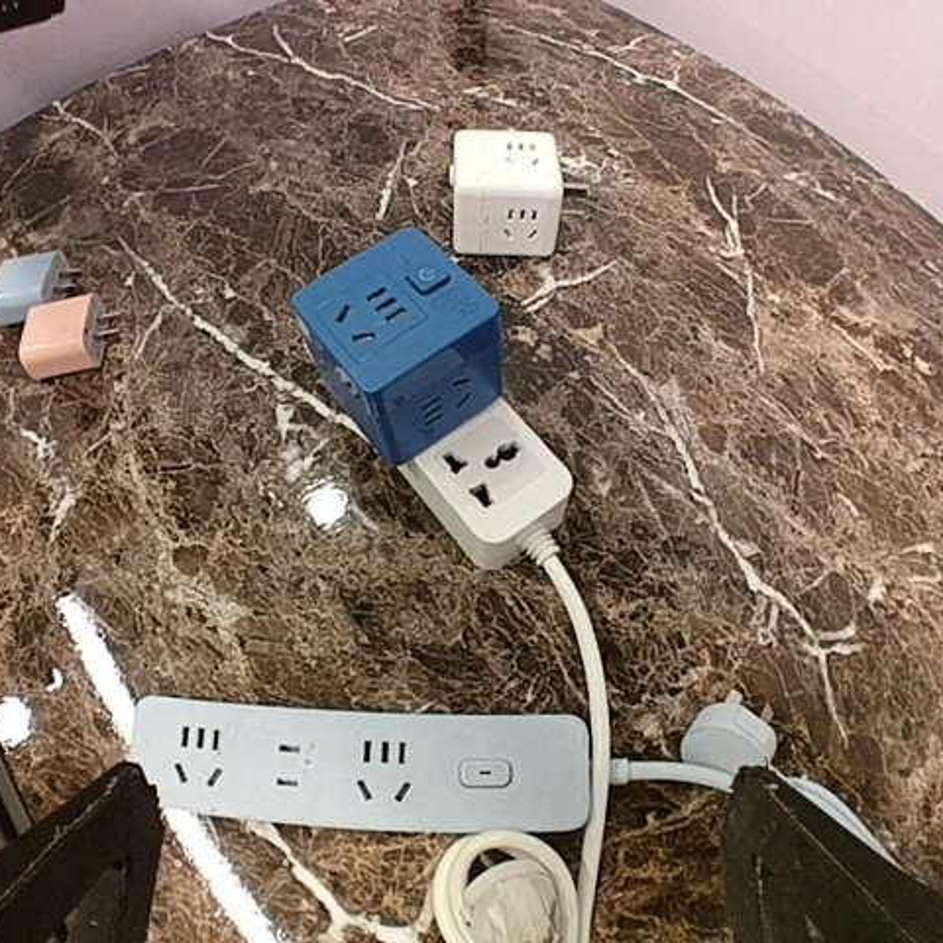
After a left-right mirror of this image, would the power strip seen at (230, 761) sit in the left or right half?
(A) left
(B) right
-> (B)
Going straight to the power strip from the blue cube socket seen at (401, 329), does the wrist move toward the image's right or left side?
(A) left
(B) right
-> (A)
